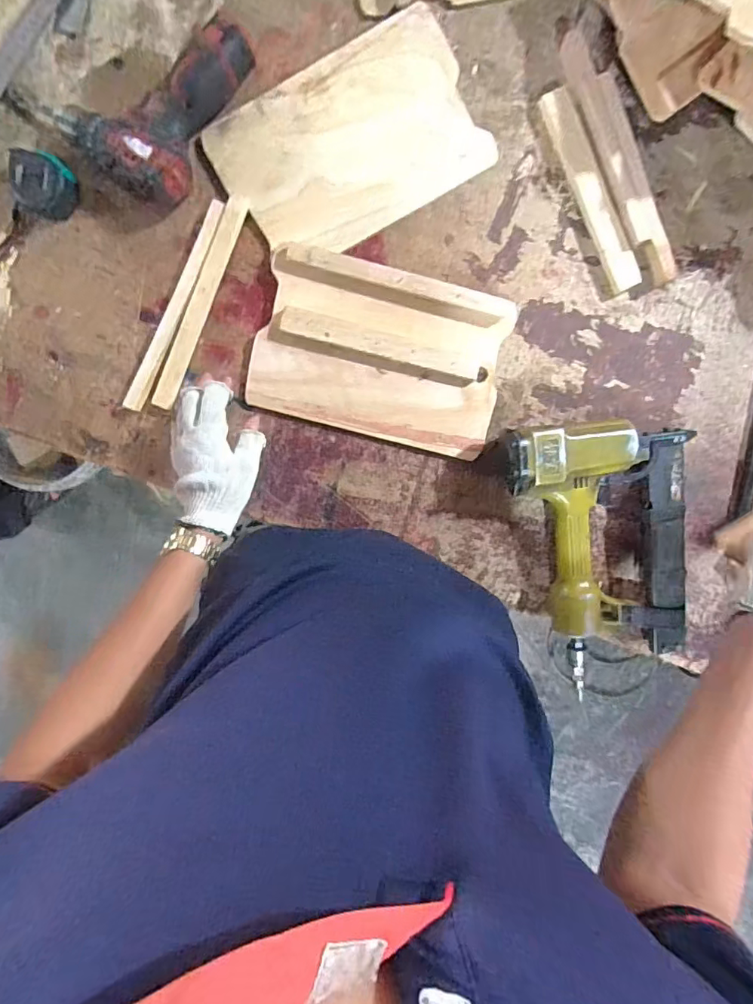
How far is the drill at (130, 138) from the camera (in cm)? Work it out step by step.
Opposite edges: (14, 113), (244, 33)
True size ≈ 25.0 cm
Size in the image = √((244 − 14)² + (113 − 33)²) = 244 px
Focal length ≈ 500 px
Distance from the camera = focal length × true size / size in the image = 500 × 25.0 / 244 = 51.2 cm
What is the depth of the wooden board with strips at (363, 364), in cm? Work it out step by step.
Opposite edges: (257, 332), (497, 393)
True size ≈ 28.8 cm
Size in the image = √((497 − 257)² + (393 − 332)²) = 248 px
Distance from the camera = focal length × true size / size in the image = 500 × 28.8 / 248 = 58.1 cm
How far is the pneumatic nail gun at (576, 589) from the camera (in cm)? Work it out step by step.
Opposite edges: (605, 422), (605, 696)
True size ≈ 32.7 cm
Size in the image = 696 − 422 = 274 px
Distance from the camera = focal length × true size / size in the image = 500 × 32.7 / 274 = 59.7 cm
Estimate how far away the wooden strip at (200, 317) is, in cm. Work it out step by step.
Opposite edges: (241, 199), (159, 409)
True size ≈ 25.9 cm
Size in the image = √((241 − 159)² + (409 − 199)²) = 225 px
Distance from the camera = focal length × true size / size in the image = 500 × 25.9 / 225 = 57.6 cm
